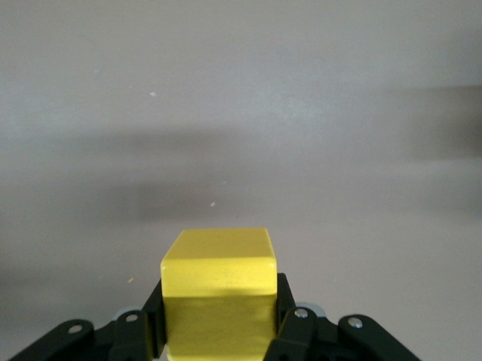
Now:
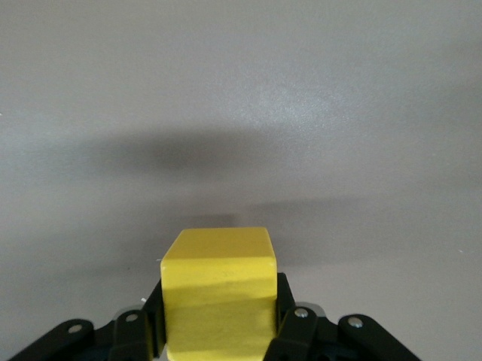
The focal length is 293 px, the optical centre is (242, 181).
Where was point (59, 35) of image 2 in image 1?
[193, 57]
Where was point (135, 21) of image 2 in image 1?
[233, 55]
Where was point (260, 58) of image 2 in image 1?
[293, 81]
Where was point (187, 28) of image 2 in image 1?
[258, 61]
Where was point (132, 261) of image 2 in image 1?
[211, 181]
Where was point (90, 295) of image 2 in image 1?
[185, 198]
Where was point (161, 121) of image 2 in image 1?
[238, 107]
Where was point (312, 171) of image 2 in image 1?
[312, 143]
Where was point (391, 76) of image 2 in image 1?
[358, 99]
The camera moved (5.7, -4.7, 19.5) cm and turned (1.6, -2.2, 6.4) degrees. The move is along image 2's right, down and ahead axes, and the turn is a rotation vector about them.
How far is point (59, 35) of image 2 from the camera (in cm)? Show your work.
Match in image 1: (193, 57)
Lens distortion: small
With the camera's turn undone = (193, 57) rotated by (-1.6, 2.2, -6.4) degrees = (192, 73)
Shift in x = 192 − 59 = 133 px
Pixels from centre = 192 − 242 = -50 px
Depth = (focal length × move right − pixels from centre × move ahead) / shift = (293 × 5.7 − (-50) × 19.5) / 133 = (1670.1 − (-975)) / 133 = 2645.1 / 133 = 19.9 cm
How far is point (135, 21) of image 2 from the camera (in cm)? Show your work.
Match in image 1: (233, 55)
Lens distortion: small
With the camera's turn undone = (233, 55) rotated by (-1.6, 2.2, -6.4) degrees = (231, 66)
Shift in x = 231 − 135 = 96 px
Pixels from centre = 231 − 242 = -11 px
Depth = (focal length × move right − pixels from centre × move ahead) / shift = (293 × 5.7 − (-11) × 19.5) / 96 = (1670.1 − (-214.5)) / 96 = 1884.6 / 96 = 19.6 cm
